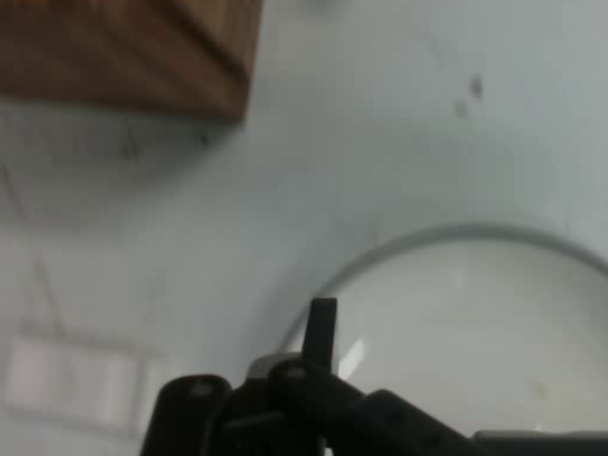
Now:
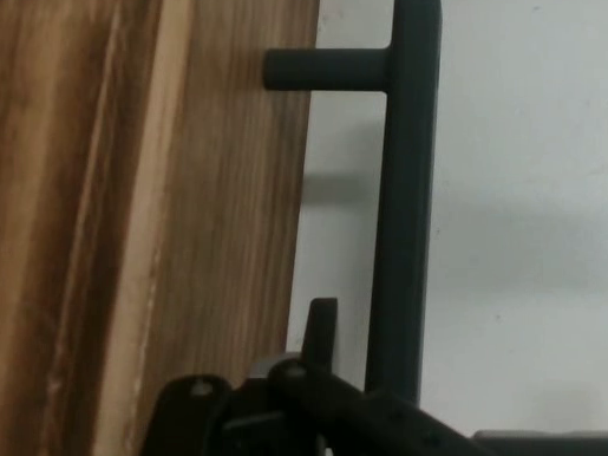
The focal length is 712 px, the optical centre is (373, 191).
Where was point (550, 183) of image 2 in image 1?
out of view
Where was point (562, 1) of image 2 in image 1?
out of view
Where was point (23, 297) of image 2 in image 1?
out of view
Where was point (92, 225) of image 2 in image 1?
out of view
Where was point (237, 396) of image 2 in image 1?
on the gripper
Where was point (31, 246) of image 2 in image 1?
out of view
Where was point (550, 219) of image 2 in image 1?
out of view
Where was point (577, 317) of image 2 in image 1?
out of view
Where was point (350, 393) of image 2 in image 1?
on the gripper
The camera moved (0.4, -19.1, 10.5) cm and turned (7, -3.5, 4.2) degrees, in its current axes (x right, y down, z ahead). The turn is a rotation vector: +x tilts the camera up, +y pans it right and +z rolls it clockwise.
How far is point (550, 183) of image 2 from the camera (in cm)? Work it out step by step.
Match in image 1: out of view, so can't triangulate
Depth ≈ 26.5 cm
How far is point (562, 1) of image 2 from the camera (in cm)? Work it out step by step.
Match in image 1: out of view, so can't triangulate
Depth ≈ 28.2 cm
